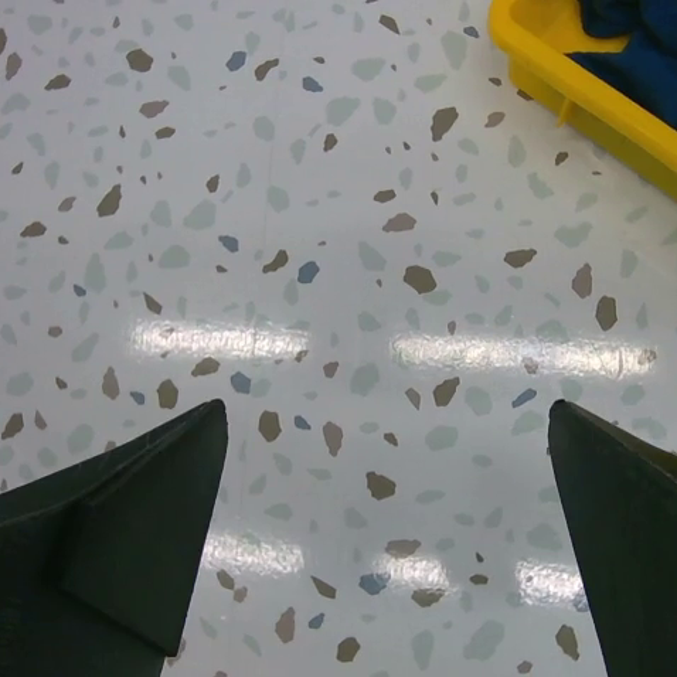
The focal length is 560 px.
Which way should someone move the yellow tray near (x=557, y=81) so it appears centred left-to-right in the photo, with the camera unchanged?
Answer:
left
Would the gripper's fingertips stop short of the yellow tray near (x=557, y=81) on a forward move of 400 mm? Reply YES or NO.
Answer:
NO
